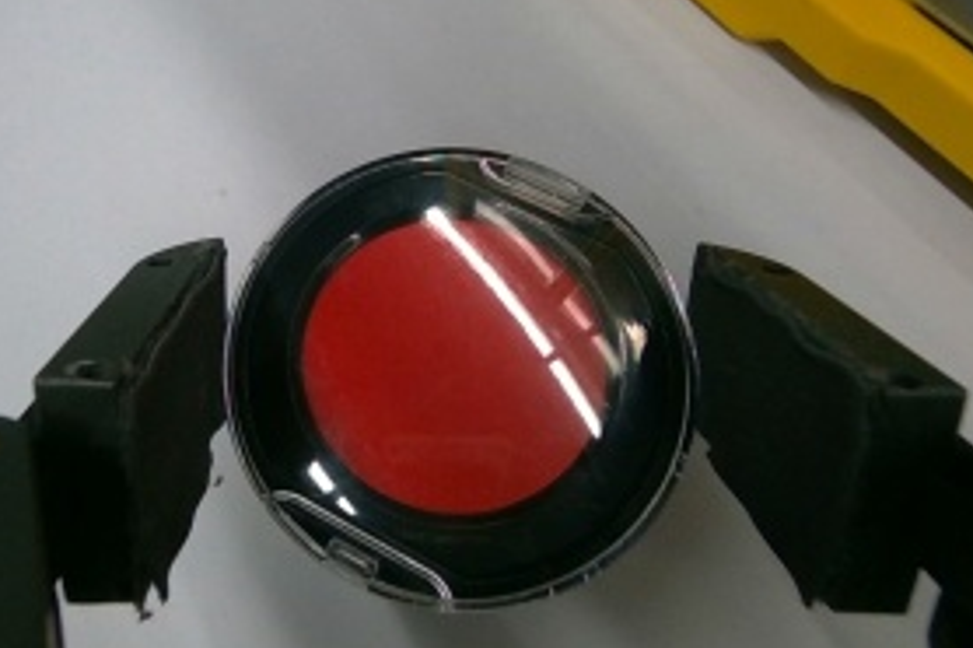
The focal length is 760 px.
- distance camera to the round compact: 8.3 centimetres.
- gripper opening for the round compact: 5.0 centimetres.
